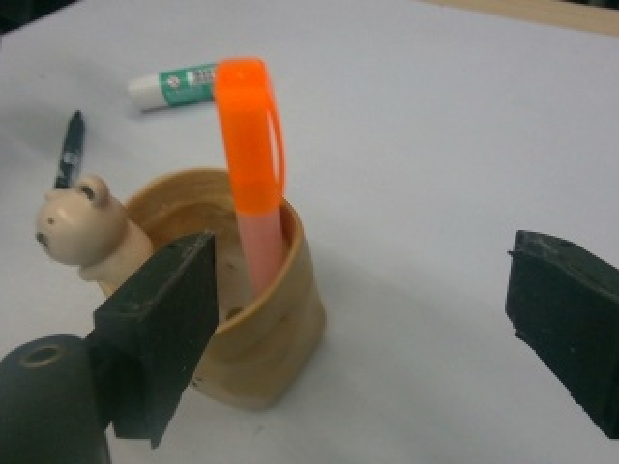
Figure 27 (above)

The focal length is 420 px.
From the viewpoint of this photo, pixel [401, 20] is 37.8 cm away.
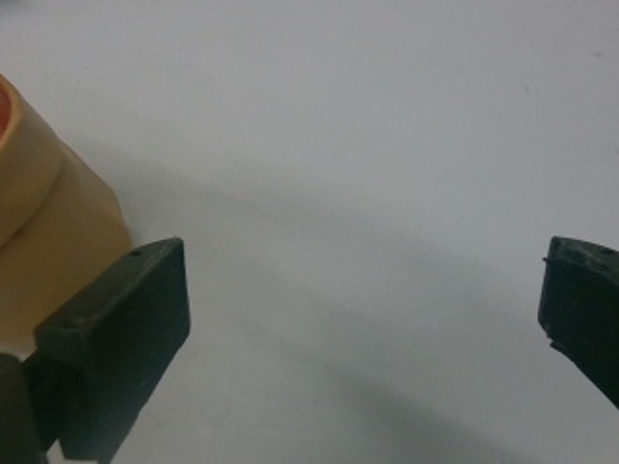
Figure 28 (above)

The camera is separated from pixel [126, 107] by 21.2 cm.
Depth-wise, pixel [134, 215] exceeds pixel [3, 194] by 7.8 cm.
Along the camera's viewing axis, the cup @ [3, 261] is 11.0 cm out.
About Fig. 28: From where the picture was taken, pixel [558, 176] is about 18.2 cm away.
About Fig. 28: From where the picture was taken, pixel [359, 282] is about 16.1 cm away.
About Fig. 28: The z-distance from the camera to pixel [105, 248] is 14.7 cm.
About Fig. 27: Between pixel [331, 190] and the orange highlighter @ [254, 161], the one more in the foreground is the orange highlighter @ [254, 161].
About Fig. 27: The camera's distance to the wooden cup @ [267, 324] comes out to 13.5 cm.
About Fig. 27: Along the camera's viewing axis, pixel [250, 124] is 11.2 cm out.
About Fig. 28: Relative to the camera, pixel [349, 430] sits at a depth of 13.7 cm.
